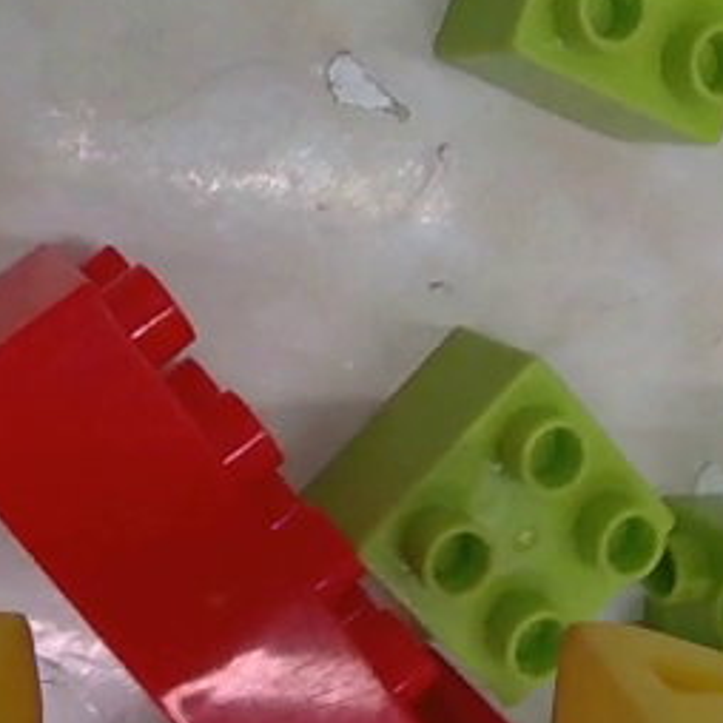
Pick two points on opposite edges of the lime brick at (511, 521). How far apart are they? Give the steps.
Real span ≈ 3.6 cm
Endpoints: (391, 401), (601, 611)
Span in the image = √((601 - 391)² + (611 - 401)²) = 297 px
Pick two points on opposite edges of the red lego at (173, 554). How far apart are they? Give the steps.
Real span ≈ 2.2 cm
Endpoints: (88, 623), (275, 473)
Span in the image = √((275 - 88)² + (623 - 473)²) = 240 px
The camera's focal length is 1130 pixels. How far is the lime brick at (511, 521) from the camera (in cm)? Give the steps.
Distance from the camera = focal length × real span / span in the image = 1130 × 3.6 / 297 = 13.7 cm
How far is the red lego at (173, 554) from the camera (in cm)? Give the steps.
Distance from the camera = focal length × real span / span in the image = 1130 × 2.2 / 240 = 10.4 cm
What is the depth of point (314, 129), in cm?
13.7
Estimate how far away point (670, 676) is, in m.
0.079
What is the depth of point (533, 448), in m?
0.131
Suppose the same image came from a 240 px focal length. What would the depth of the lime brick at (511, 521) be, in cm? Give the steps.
Distance from the camera = focal length × real span / span in the image = 240 × 3.6 / 297 = 2.9 cm
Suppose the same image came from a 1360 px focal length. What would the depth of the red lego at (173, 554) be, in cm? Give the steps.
Distance from the camera = focal length × real span / span in the image = 1360 × 2.2 / 240 = 12.5 cm
